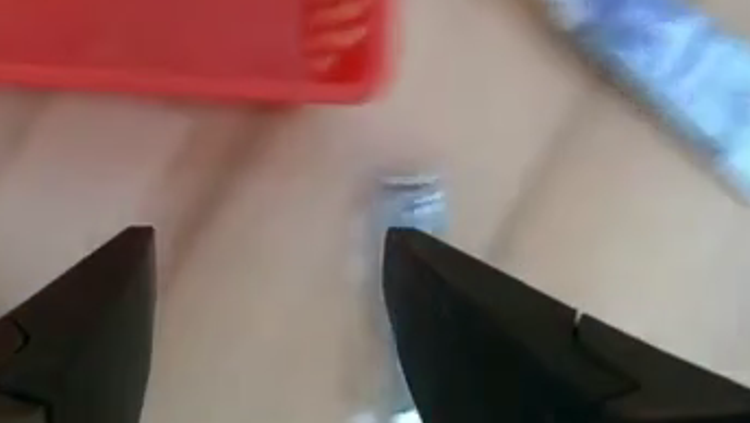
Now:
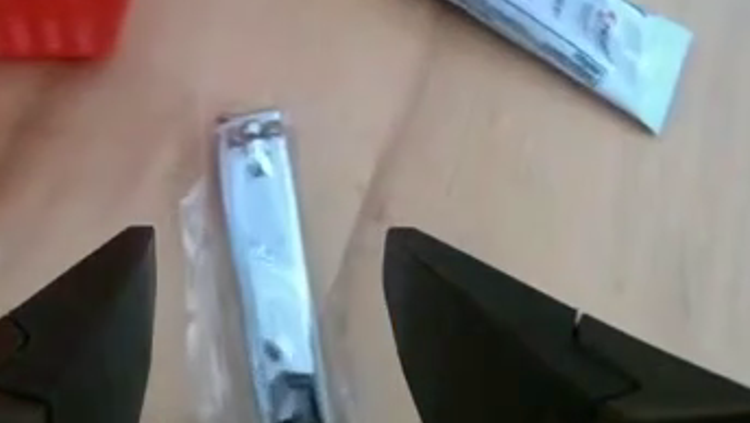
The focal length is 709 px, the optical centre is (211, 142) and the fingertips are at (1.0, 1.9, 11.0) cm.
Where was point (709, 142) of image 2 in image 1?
out of view
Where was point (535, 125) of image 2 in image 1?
[654, 192]
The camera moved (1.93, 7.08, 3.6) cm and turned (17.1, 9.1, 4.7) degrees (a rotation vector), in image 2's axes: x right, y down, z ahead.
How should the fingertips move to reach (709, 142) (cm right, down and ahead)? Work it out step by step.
Match in image 1: out of view, so can't triangulate
Depth ≈ 17.5 cm
Right of the camera ≈ 12.5 cm
Down from the camera ≈ 0.0 cm
Offset = (right, down, depth) - fingertips = (12.5, 0.0, 17.5) - (1.0, 1.9, 11.0) = (11.5, -1.9, 6.5) cm
Is that point where the fingertips would close? no
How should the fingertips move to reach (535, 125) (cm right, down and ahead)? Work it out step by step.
Match in image 1: (654, 192)
Lens distortion: small
With the camera's turn undone = (654, 192) rotated by (-17.1, -9.1, -4.7) degrees = (541, 370)
Shift in y = 370 - 125 = 245 px
Pixels from centre = 370 - 142 = 228 px
Depth = (focal length · move down - pixels from centre · move ahead) / shift = (709 · 7.08 - 228 · 3.6) / 245 = (5019.72 - 820.8) / 245 = 4198.92 / 245 = 17.1 cm
Right of the camera = (x - centre x) · depth / focal length = (535 - 211) · 17.1 / 709 = 7.8 cm
Down from the camera = (y - centre y) · depth / focal length = (125 - 142) · 17.1 / 709 = -0.4 cm
Offset = (right, down, depth) - fingertips = (7.8, -0.4, 17.1) - (1.0, 1.9, 11.0) = (6.8, -2.3, 6.1) cm
Is that point where the fingertips would close? no
